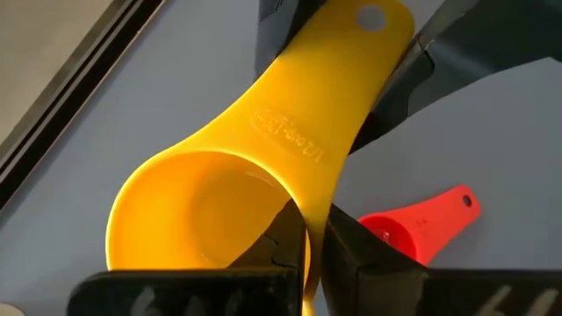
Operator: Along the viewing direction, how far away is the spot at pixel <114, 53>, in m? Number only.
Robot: 0.326
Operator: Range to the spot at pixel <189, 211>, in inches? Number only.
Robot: 4.7
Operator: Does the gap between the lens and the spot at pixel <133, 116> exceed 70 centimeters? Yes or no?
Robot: no
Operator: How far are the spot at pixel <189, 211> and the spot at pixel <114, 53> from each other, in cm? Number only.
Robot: 29.7
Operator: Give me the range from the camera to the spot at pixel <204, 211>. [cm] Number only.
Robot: 12.2
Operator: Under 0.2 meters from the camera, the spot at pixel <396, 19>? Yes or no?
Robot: yes
